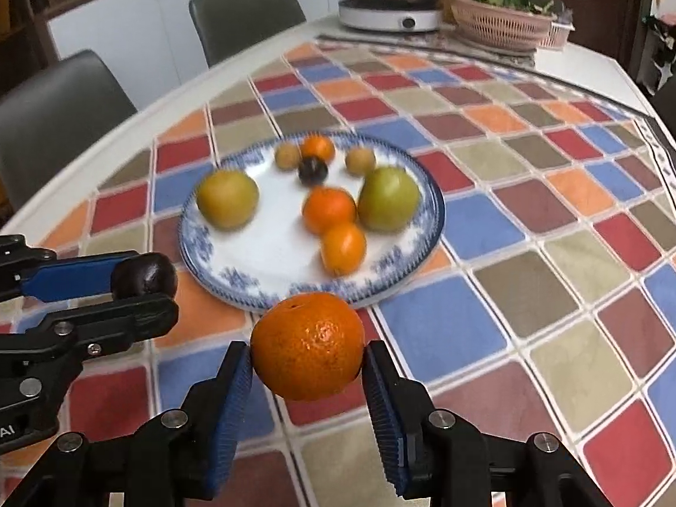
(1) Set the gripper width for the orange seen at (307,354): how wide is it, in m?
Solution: about 0.037 m
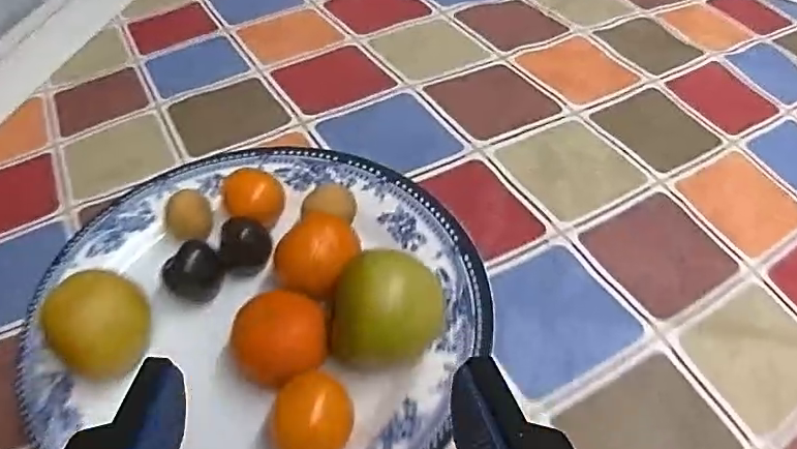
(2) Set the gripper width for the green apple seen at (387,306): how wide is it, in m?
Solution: about 0.046 m
